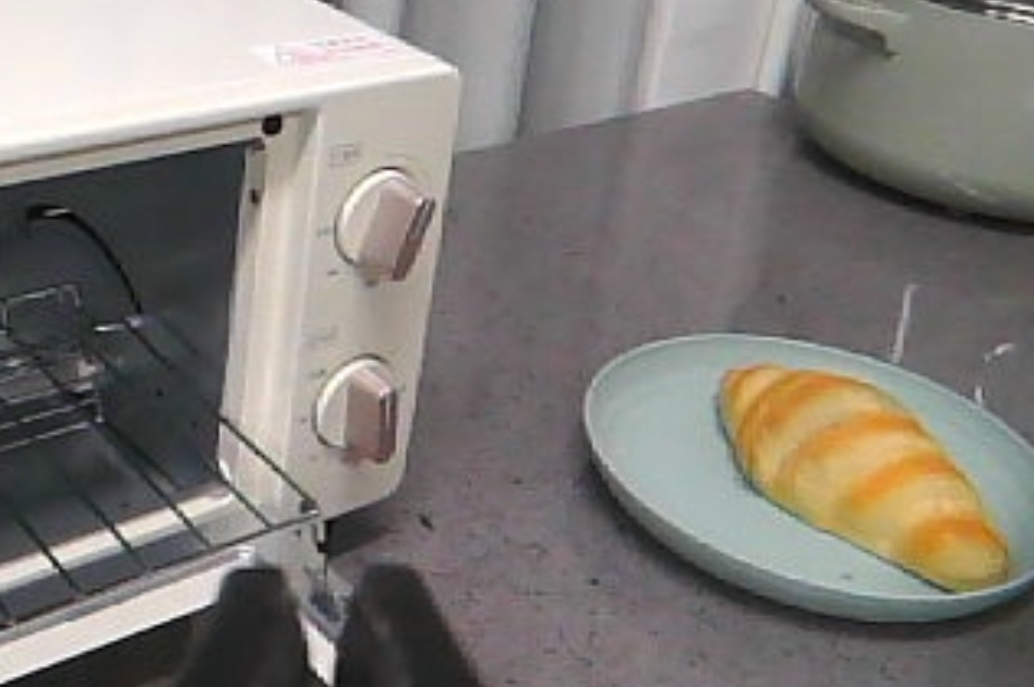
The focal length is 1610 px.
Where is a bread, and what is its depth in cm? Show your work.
Position in the image: (826, 440)
Endpoints: (721, 397), (996, 527)
Apparent size = sqrt((996 - 721)**2 + (527 - 397)**2) = 304 px
Actual size ~ 12.8 cm
Distance = focal length * actual size / apparent size = 1610 * 12.8 / 304 = 67.8 cm
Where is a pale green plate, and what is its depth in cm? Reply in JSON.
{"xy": [649, 407], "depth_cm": 71.9}
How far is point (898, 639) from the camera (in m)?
0.611
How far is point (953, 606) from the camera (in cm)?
61.3
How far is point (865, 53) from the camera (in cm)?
100.8
